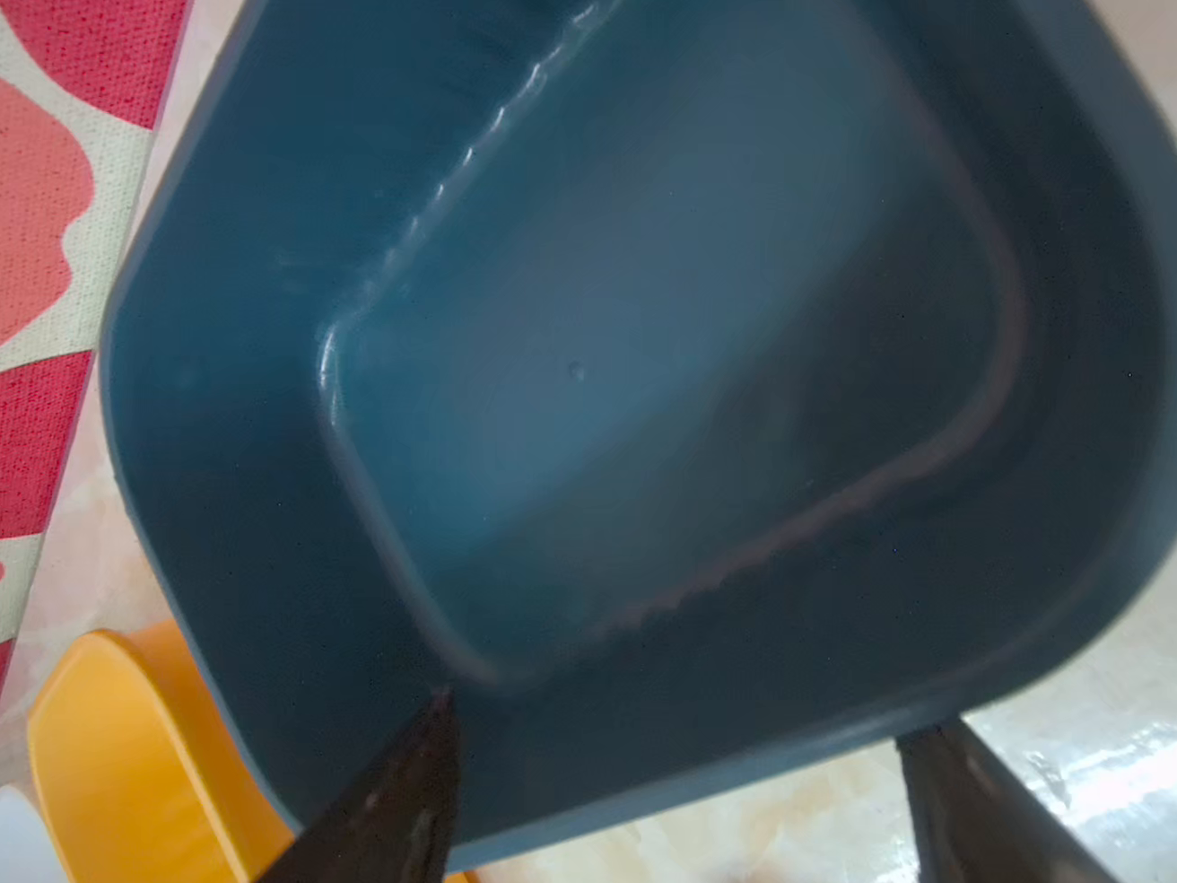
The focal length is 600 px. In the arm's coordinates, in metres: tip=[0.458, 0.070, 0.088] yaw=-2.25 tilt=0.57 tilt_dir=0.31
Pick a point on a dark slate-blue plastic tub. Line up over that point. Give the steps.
Dark slate-blue plastic tub: at (666, 347)
Going straight down, the gripper lands at: (793, 557)
Offset right in the picture ≈ -0.037 m
Offset up in the picture ≈ 0.047 m
Picture right, in the arm's axes = (cos(yaw), sin(yaw)) = (cos(-2.25), sin(-2.25)) = (-0.628, -0.778)
Picture up, in the arm's axes = (-sin(yaw), cos(yaw)) = (0.778, -0.628)
Move = offset right * picture right + offset up * picture up = -0.037 * (-0.628, -0.778) + 0.047 * (0.778, -0.628) = (0.060, -0.001) m
New position = tip + move = (0.458, 0.070) + (0.060, -0.001) = (0.518, 0.069) m
Length of the move = sqrt(0.060^2 + (-0.001)^2) = 0.060 m
Already lined up (within 0.02 m)? 0.060 >= 0.02, so no
